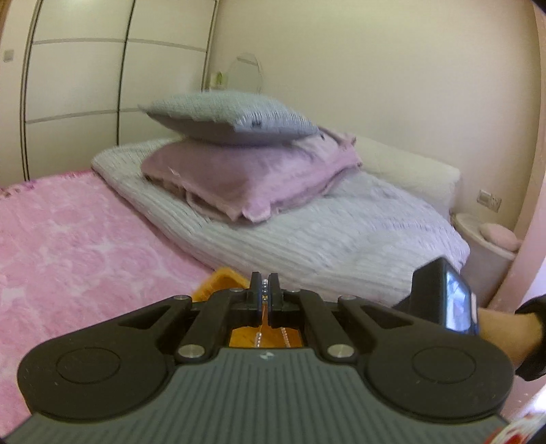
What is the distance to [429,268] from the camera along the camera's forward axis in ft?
0.55

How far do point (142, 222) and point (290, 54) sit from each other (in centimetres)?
171.1

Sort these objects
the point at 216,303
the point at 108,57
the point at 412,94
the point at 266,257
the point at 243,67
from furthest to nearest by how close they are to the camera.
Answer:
the point at 243,67 > the point at 108,57 > the point at 412,94 > the point at 266,257 > the point at 216,303

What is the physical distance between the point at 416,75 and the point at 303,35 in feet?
2.98

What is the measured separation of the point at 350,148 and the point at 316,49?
1.14 m

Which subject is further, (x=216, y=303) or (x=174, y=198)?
(x=174, y=198)

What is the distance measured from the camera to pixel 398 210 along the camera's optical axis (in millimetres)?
735

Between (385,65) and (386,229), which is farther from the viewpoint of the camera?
(385,65)

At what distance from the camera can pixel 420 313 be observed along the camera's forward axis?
147 mm

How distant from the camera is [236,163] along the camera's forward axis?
1.902 feet

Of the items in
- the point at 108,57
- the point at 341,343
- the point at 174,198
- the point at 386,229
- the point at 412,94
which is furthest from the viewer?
the point at 108,57

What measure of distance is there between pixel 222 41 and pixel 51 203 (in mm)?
2182

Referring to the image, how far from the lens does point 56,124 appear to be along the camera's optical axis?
4.467ft

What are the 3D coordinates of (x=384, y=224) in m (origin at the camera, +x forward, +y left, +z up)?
(0.601, -0.299, -0.020)

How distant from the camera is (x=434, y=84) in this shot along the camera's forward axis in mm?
1147

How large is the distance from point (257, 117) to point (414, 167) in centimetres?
111.1

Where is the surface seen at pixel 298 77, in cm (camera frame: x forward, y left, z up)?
(170.3, -23.9, 104.3)

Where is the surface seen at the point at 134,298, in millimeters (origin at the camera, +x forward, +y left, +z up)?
(426, 255, -158)

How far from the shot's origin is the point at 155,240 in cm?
61.5

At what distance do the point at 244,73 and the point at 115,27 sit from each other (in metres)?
1.24

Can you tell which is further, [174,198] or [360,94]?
[360,94]

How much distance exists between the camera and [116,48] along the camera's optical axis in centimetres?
146.9

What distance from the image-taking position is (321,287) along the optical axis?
1.323 ft
